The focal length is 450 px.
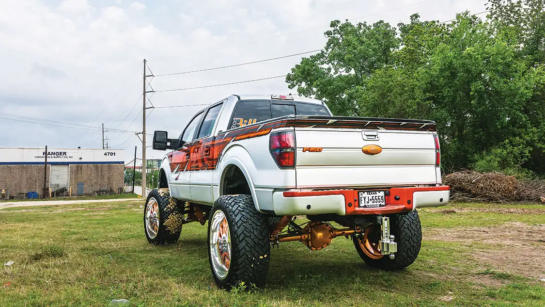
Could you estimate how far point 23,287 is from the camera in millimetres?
4398

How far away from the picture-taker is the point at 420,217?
1139 centimetres

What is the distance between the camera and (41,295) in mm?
4148

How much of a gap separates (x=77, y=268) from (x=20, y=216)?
480 inches

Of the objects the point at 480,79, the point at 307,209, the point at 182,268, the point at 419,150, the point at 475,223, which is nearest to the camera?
the point at 307,209

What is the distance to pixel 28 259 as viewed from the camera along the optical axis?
590cm

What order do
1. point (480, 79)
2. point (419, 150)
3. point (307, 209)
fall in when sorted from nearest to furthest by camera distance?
point (307, 209) → point (419, 150) → point (480, 79)

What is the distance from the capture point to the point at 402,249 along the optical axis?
5.15 metres

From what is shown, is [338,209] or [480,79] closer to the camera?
[338,209]

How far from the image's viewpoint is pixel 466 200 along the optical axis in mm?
15914

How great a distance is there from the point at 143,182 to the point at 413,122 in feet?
119

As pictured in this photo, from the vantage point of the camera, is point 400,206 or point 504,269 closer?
point 400,206

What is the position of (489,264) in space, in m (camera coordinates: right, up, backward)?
(2.75, -1.41, -5.65)

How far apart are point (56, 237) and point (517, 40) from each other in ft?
85.9

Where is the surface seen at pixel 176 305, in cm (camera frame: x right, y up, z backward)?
(-82, -129, -377)

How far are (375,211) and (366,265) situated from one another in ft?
5.97

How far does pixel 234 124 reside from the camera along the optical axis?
228 inches

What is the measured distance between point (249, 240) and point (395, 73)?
2417cm

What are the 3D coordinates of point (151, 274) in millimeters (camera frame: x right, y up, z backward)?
(-1389, -1389, -5109)

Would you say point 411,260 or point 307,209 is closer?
point 307,209

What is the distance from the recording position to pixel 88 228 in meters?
10.5

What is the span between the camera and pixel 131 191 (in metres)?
55.0

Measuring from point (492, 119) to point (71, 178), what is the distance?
4197 cm
